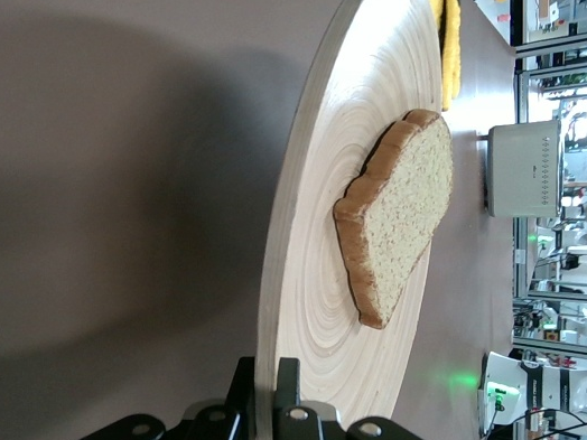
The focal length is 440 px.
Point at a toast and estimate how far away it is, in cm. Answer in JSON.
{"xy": [398, 215], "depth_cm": 28.1}
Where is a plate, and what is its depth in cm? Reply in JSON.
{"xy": [318, 254], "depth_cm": 23.7}
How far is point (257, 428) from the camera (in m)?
0.141
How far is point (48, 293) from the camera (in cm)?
19.7
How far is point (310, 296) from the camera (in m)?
0.233
